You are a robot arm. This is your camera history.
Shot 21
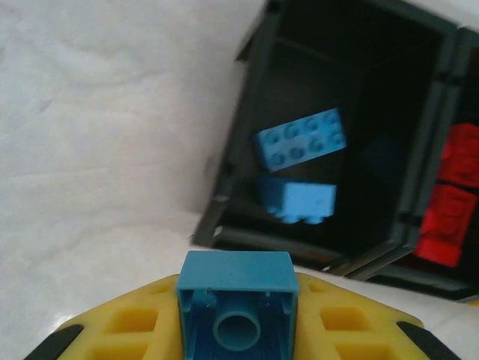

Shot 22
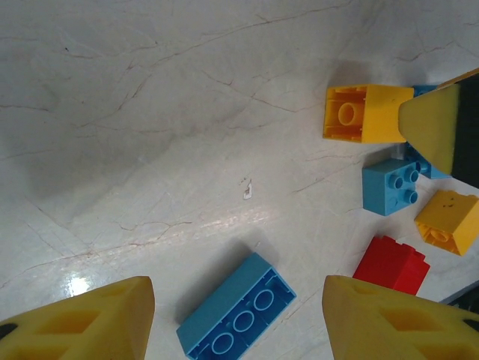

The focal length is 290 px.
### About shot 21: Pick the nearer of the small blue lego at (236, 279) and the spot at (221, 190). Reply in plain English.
Pretty sure it's the small blue lego at (236, 279).

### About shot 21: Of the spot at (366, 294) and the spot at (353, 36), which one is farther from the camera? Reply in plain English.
the spot at (366, 294)

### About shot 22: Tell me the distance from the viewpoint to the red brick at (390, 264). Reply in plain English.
Somewhere near 213 millimetres.

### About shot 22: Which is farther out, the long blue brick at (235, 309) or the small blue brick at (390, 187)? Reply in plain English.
It would be the small blue brick.

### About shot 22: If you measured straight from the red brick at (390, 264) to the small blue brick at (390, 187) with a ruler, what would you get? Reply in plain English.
About 60 millimetres.

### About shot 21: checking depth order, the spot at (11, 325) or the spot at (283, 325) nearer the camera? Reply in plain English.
The spot at (283, 325), I think.

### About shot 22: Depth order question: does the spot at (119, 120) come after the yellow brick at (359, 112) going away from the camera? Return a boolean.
False

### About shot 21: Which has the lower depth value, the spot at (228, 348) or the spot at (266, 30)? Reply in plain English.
The spot at (228, 348) is nearer the lens.

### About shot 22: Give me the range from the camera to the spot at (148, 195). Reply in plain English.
147 millimetres.

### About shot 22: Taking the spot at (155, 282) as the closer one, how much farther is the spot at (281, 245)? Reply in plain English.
It's 34 millimetres farther away.

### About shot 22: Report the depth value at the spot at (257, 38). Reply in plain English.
Around 155 millimetres.

